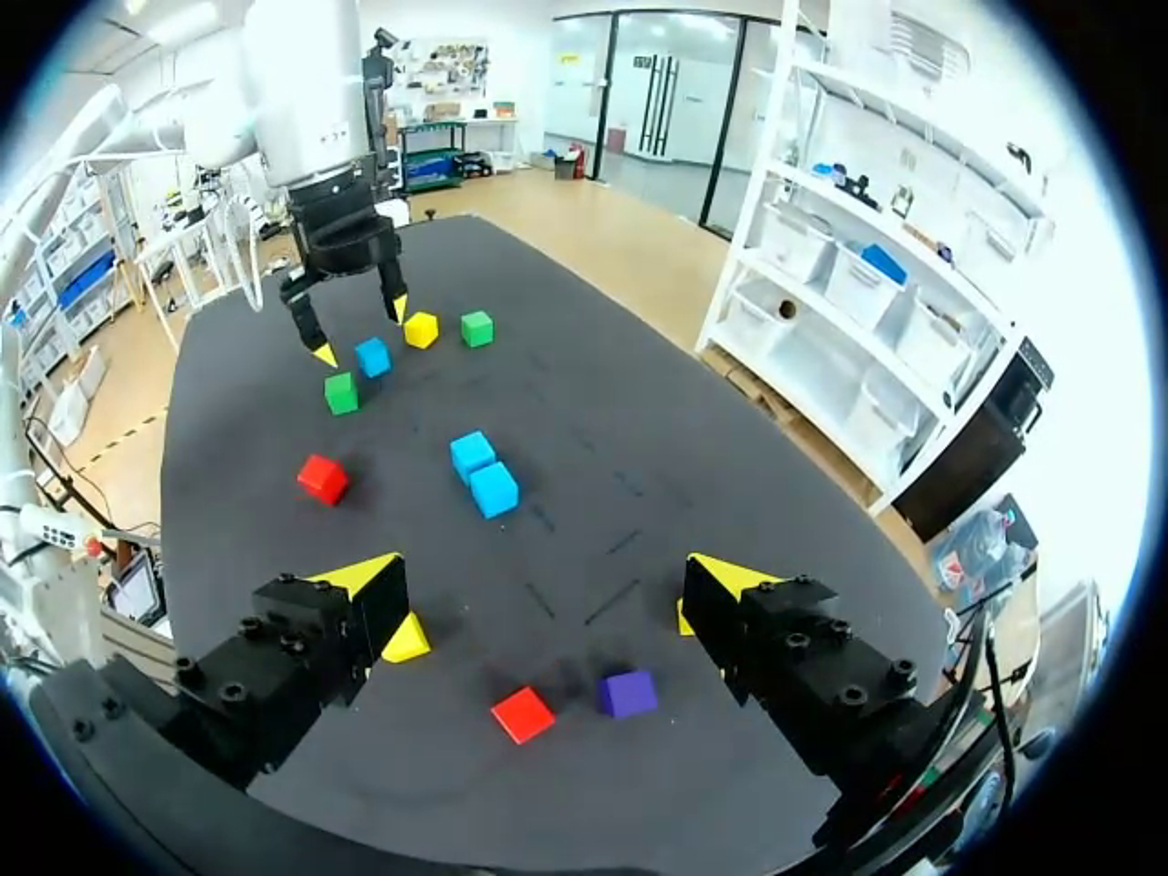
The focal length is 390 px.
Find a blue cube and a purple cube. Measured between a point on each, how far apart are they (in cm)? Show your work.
Blue cube: at (493, 484), depth ≈ 30.1 cm
Purple cube: at (626, 694), depth ≈ 20.1 cm
Gap across the image ≈ 15.8 cm
Depth gap = 30.1 - 20.1 = 10.0 cm
Total distance = sqrt(gap across the image^2 + depth gap^2) = sqrt(15.8^2 + 10.0^2) = 18.7 cm
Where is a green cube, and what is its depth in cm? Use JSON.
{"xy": [477, 323], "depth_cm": 44.3}
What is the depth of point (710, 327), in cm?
160.8
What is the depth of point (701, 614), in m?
0.09
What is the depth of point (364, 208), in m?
0.26
